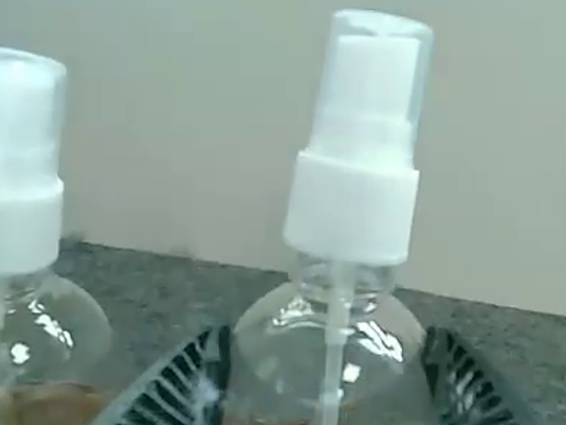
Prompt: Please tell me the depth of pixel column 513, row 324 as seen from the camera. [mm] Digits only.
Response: 300

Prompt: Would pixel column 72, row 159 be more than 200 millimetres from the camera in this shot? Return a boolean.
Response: True

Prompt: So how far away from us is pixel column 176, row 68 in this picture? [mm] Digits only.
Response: 326

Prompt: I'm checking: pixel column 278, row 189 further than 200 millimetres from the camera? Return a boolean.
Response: True

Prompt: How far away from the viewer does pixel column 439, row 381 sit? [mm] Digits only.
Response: 107

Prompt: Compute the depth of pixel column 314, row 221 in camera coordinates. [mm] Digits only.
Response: 110

